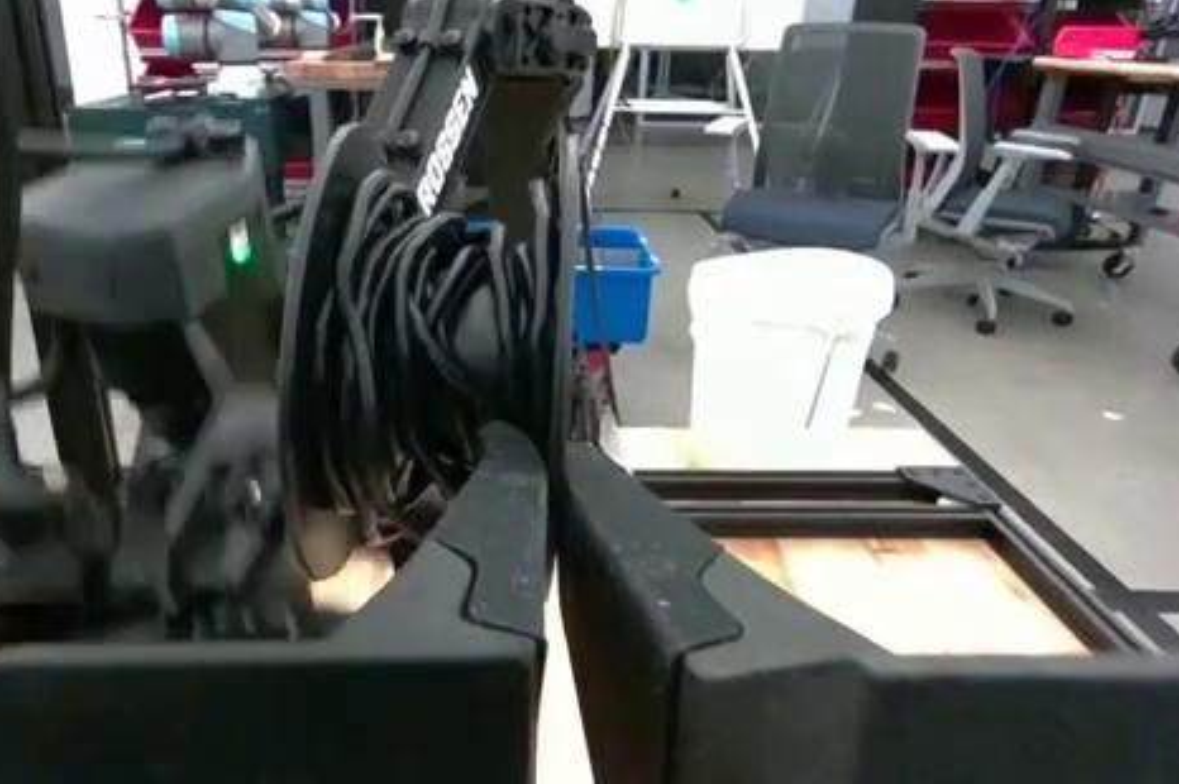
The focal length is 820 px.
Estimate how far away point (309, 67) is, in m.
2.290
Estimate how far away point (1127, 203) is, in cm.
333.8
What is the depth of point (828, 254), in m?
1.907
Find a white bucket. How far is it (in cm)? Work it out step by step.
Location: (790, 304)
Edges: (695, 345), (872, 341)
Apparent size = √((872 − 695)² + (345 − 341)²) = 177 px
Physical size ≈ 37.9 cm
Depth = focal length × physical size ÷ apparent size = 820 × 37.9 ÷ 177 = 175.6 cm
